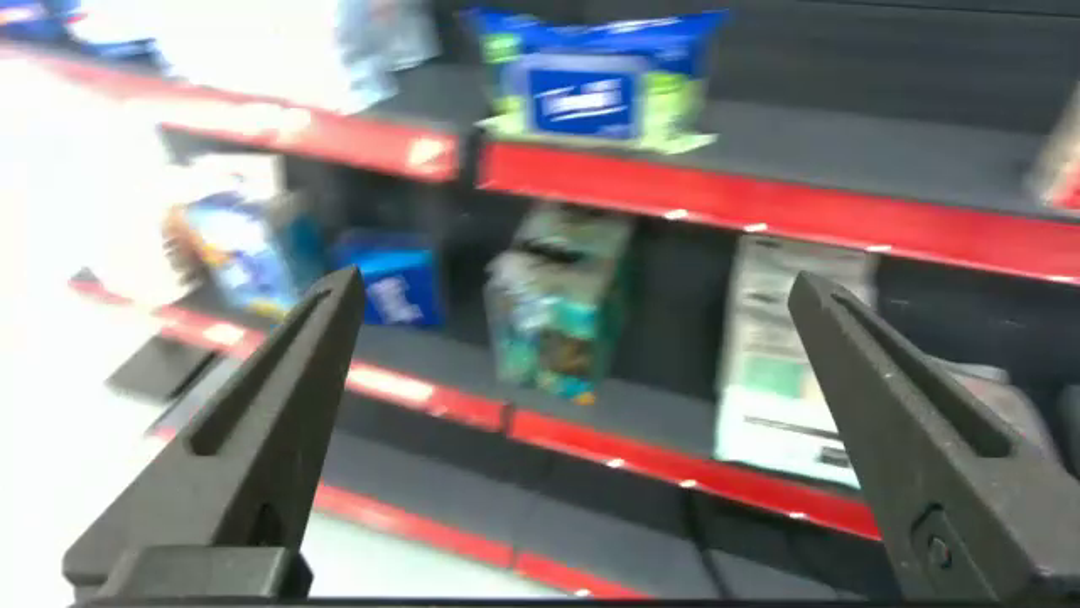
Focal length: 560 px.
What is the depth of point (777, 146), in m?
0.465
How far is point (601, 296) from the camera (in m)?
0.645
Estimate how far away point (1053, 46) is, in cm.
55.6
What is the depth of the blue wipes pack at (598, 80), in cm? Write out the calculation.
True size ≈ 17.4 cm
Edges: (488, 80), (704, 81)
Size in the image = √((704 − 488)² + (81 − 80)²) = 216 px
Distance from the camera = focal length × true size ÷ size in the image = 560 × 17.4 ÷ 216 = 45.1 cm
